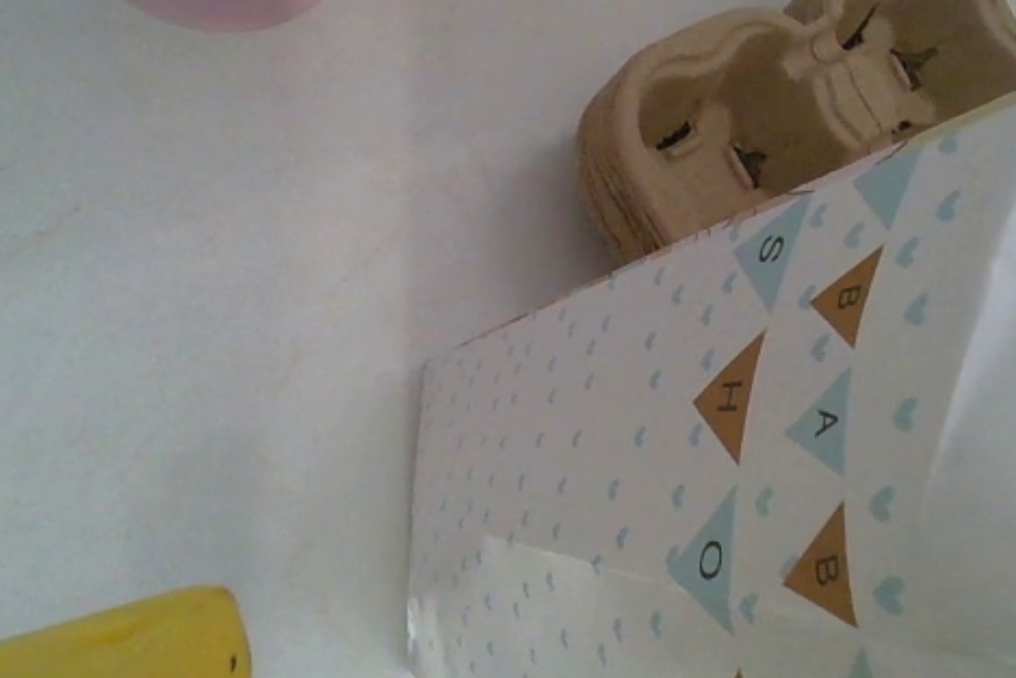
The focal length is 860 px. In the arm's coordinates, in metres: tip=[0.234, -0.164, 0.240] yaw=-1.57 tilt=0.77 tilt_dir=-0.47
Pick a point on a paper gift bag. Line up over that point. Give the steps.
Paper gift bag: at (759, 497)
Where the gripper would land: (338, 543)
Gap right in the picture ≈ 0.021 m
Gap up in the picture ≈ 0.014 m
Picture right, in the arm's axes = (cos(yaw), sin(yaw)) = (cos(-1.57), sin(-1.57)) = (0.001, -1.000)
Picture up, in the arm's axes = (-sin(yaw), cos(yaw)) = (1.000, 0.001)
Move = gap right · picture right + gap up · picture up = 0.021 · (0.001, -1.000) + 0.014 · (1.000, 0.001) = (0.014, -0.021) m
Goal = tip + move = (0.234, -0.164) + (0.014, -0.021) = (0.248, -0.185) m
Length of the move = √(0.014² + (-0.021)²) = 0.025 m
Lined up before the move (within 0.02 m)? 0.025 ≥ 0.02, so no
